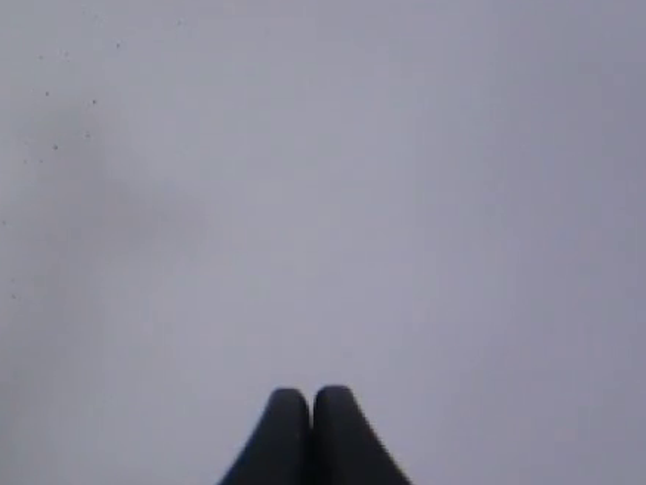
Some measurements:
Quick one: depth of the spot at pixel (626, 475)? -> about 21.2in
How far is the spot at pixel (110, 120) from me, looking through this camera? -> about 22.8in
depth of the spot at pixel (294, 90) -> about 21.7in
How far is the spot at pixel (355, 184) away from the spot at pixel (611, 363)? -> about 8.9in
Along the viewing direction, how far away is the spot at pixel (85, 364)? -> about 23.7in
